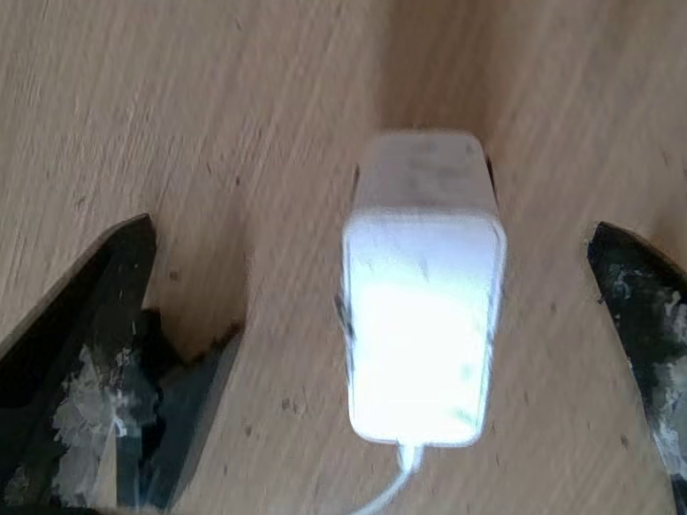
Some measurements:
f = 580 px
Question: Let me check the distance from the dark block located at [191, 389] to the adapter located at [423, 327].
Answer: approx. 0.094 m

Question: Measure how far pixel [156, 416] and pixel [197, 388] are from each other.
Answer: approx. 0.015 m

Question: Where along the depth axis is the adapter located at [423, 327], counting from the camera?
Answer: approx. 0.110 m

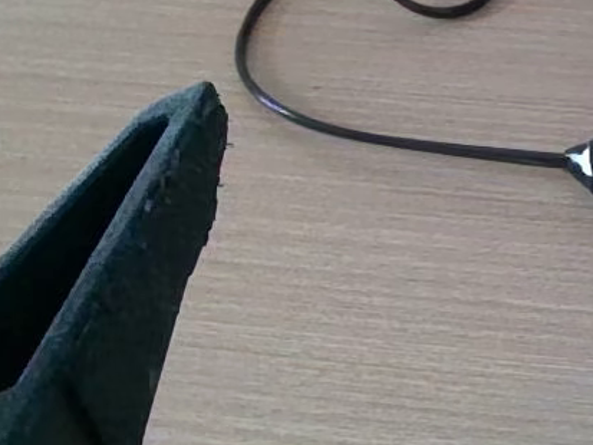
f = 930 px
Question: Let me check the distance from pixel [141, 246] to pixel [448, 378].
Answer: approx. 0.171 m

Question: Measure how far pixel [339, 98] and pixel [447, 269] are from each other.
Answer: approx. 0.083 m

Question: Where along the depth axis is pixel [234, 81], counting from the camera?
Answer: approx. 0.341 m

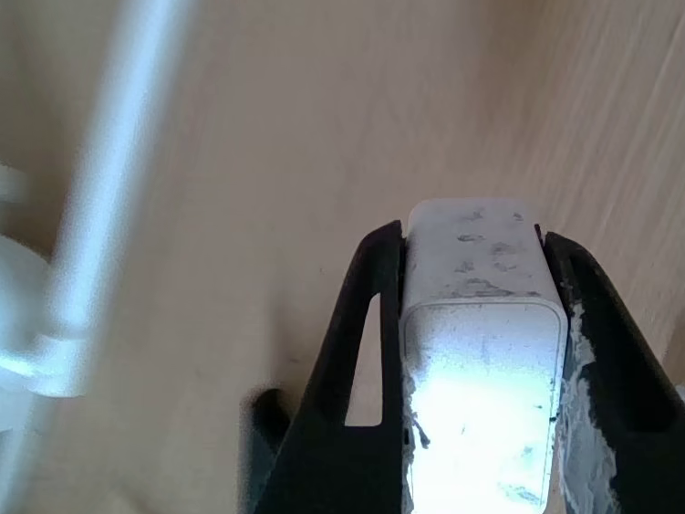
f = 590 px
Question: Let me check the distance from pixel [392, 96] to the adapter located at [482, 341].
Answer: approx. 0.145 m

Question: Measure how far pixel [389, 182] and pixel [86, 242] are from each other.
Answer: approx. 0.119 m

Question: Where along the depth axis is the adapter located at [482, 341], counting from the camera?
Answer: approx. 0.095 m

